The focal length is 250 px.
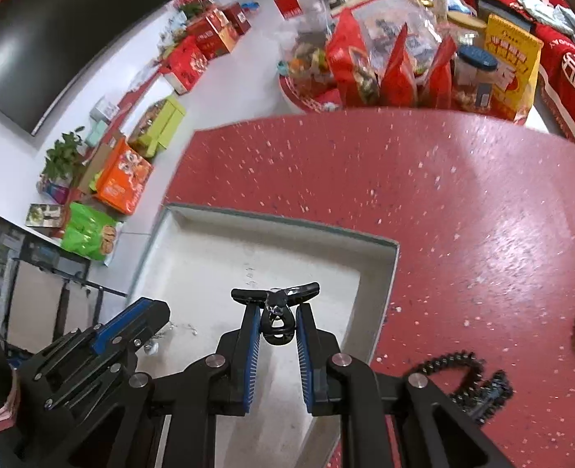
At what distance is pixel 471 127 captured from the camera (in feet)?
0.630

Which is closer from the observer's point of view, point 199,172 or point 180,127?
point 199,172

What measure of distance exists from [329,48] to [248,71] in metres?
1.415

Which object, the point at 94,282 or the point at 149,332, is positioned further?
the point at 94,282

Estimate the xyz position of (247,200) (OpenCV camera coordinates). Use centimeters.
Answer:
(-3.8, -3.3, 24.1)

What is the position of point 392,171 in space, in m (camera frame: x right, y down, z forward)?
(0.091, -0.055, 0.203)

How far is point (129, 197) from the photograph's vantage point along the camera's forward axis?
1.193 metres

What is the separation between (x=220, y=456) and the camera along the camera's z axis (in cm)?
14.3

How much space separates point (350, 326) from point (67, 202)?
1590mm

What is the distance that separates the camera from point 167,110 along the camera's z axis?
4.350 feet

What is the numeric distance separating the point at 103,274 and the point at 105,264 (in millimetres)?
71

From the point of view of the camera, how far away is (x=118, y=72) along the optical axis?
4.344ft

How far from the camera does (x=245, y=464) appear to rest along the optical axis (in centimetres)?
13.6

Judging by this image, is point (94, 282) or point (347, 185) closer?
point (347, 185)

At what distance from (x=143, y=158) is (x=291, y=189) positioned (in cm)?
139.7

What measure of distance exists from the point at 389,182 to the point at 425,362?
0.475 feet

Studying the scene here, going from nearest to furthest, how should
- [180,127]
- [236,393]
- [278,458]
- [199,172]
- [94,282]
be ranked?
[236,393] → [278,458] → [199,172] → [94,282] → [180,127]

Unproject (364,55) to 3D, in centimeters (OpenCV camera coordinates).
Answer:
(15.4, -35.1, 39.0)

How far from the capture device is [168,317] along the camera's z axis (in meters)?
0.163

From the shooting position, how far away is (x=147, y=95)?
1.370 meters

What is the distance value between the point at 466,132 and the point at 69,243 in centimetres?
145.9

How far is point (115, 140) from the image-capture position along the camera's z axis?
1142 millimetres

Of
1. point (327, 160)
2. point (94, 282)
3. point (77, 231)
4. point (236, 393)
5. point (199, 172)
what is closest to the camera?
point (236, 393)
